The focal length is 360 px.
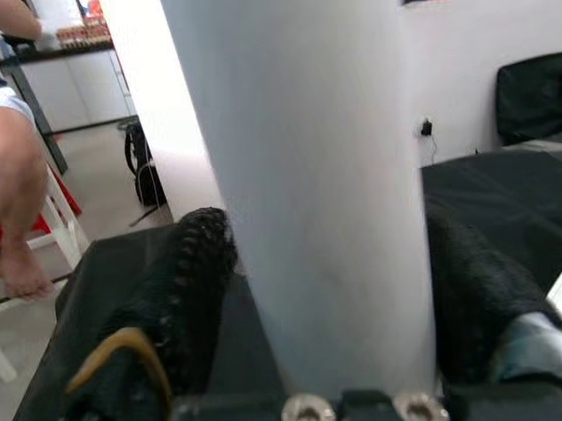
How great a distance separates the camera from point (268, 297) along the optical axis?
0.07m

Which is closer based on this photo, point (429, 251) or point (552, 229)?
point (429, 251)

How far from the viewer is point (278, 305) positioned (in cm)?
6.6

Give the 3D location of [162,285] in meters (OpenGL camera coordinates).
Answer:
(-0.021, -0.013, -0.063)

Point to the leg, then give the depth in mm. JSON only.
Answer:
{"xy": [308, 175], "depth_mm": 55}

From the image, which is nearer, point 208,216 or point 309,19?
point 309,19

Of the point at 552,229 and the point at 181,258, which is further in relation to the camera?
the point at 552,229

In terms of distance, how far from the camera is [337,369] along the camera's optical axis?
6.5 centimetres

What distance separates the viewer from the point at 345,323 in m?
0.06

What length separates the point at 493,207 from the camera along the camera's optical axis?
414mm

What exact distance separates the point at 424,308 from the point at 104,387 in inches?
2.25

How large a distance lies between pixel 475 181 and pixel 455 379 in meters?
0.48

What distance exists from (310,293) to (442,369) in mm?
30

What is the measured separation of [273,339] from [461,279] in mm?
37

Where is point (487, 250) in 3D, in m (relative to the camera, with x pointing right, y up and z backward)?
(0.039, -0.008, -0.066)

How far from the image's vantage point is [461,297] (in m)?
0.06

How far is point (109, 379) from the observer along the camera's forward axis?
6.1 cm

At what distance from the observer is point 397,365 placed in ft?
0.21
